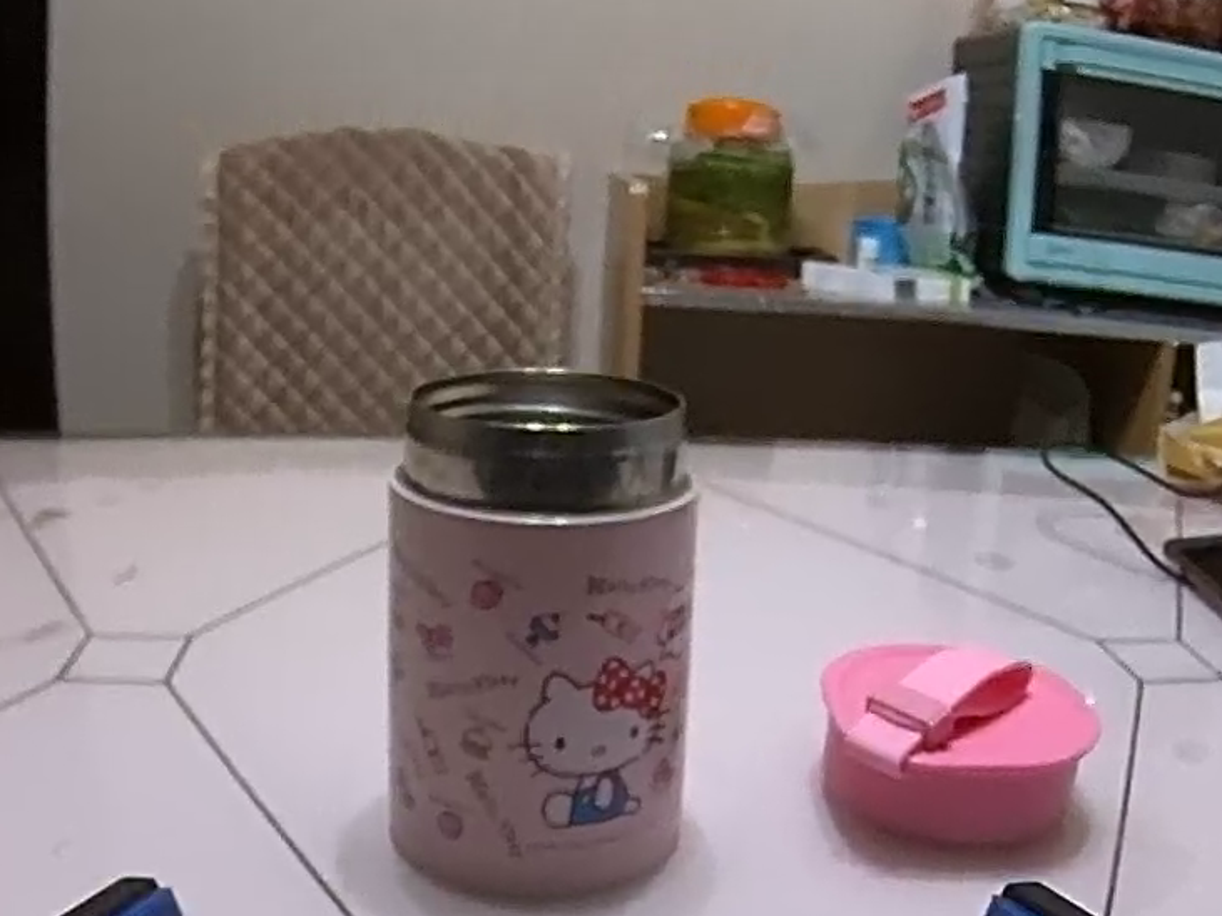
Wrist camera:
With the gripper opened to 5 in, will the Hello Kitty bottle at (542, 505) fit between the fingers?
Yep.

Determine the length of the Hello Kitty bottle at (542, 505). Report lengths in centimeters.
Approximately 14.2 cm.

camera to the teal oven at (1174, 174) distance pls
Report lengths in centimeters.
Approximately 122.5 cm.

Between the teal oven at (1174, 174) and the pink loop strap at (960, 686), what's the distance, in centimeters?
Approximately 113.2 cm.

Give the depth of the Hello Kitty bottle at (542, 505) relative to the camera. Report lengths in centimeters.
Approximately 29.9 cm.

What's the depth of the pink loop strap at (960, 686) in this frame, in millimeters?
Approximately 358 mm.

